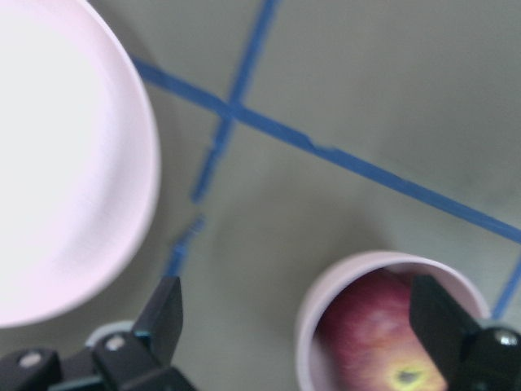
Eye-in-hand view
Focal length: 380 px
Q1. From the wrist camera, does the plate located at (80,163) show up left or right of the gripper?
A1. The plate located at (80,163)? left.

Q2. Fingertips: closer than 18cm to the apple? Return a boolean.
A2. true

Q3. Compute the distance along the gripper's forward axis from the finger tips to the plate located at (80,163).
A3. I'd say 7.8cm.

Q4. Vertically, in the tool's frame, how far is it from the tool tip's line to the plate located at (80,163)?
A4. Move 4.1cm up.

